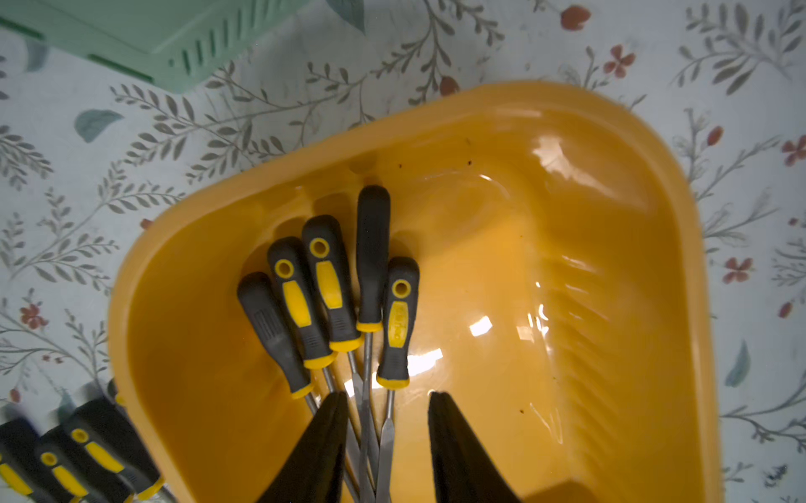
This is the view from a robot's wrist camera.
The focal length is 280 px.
The separation between the fingertips and the mint-green slotted book organizer at (166, 42) measures 142 mm.
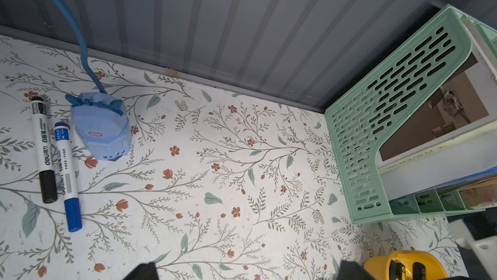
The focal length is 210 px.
The separation between the fingertips and the blue marker at (62, 134) measures 323 mm.
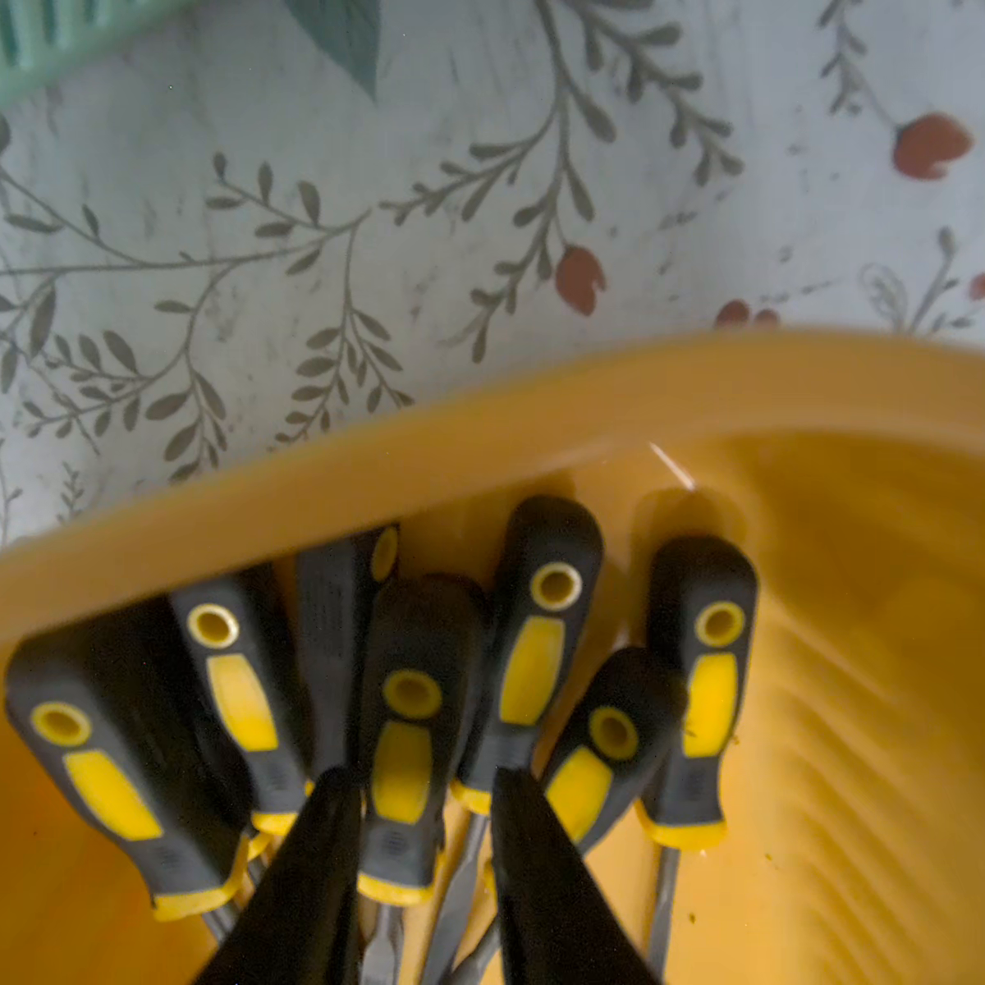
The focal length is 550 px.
The separation between the fingertips and the black-and-yellow handle at (552, 559) measures 44 mm.
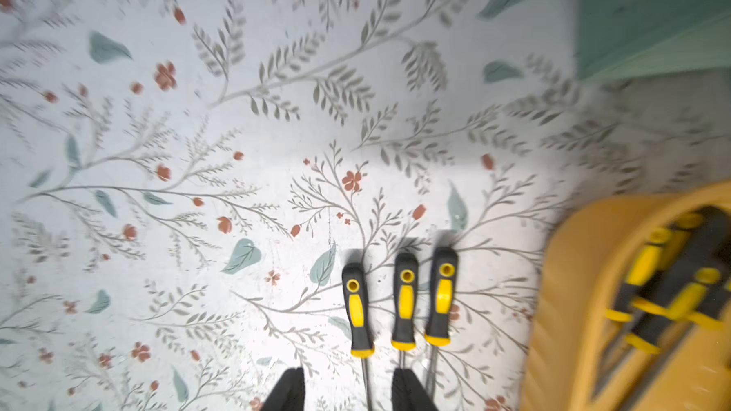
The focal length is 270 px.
The separation between the fingertips and the mint-green slotted book organizer at (647, 29) measures 184 mm.
